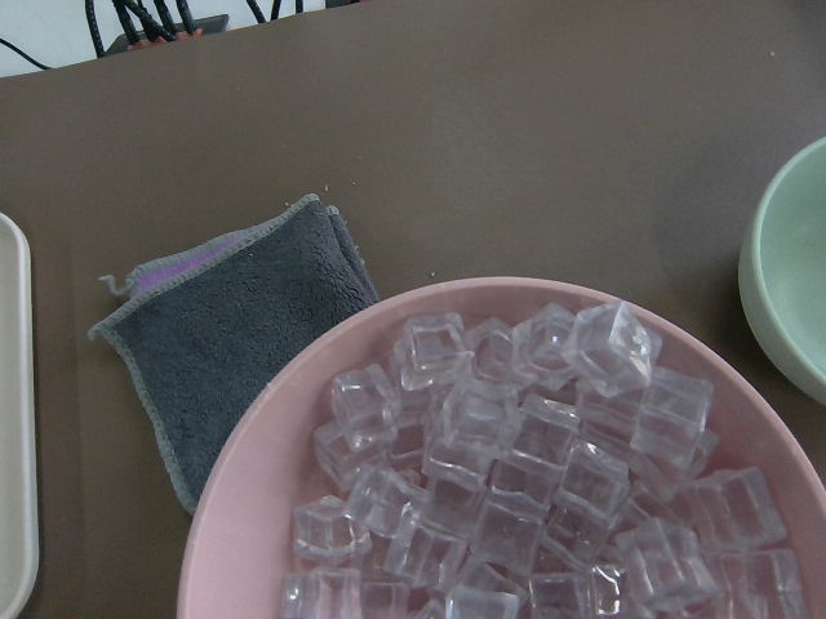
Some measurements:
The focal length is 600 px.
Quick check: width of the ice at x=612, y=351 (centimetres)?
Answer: 3.4 centimetres.
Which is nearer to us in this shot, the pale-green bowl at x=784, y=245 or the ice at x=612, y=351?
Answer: The ice.
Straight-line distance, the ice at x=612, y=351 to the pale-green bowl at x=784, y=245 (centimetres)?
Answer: 13.5 centimetres.
